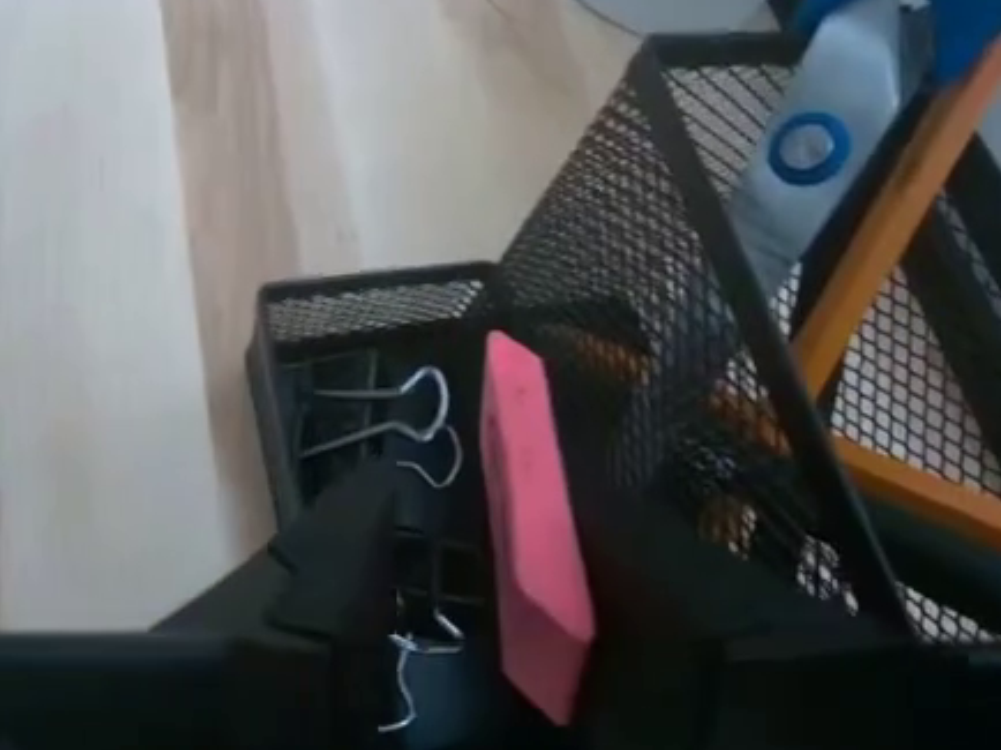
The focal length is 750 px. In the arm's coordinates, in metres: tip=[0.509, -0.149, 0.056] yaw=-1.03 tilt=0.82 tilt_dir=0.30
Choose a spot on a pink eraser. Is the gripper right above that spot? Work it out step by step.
Pink eraser: pixel (531, 508)
Spot straight below the gripper: (471, 478)
Offset right in the picture ≈ -0.001 m
Offset up in the picture ≈ -0.009 m
Picture right, in the arm's axes = (cos(yaw), sin(yaw)) = (cos(-1.03), sin(-1.03)) = (0.515, -0.857)
Picture up, in the arm's axes = (-sin(yaw), cos(yaw)) = (0.857, 0.515)
Move = offset right × picture right + offset up × picture up = -0.001 × (0.515, -0.857) + (-0.009) × (0.857, 0.515) = (-0.008, -0.004) m
Target = tip + move = (0.509, -0.149) + (-0.008, -0.004) = (0.501, -0.153) m
Distance to move = √((-0.008)² + (-0.004)²) = 0.009 m
Lined up (within 0.02 m)? 0.009 < 0.02, so yes
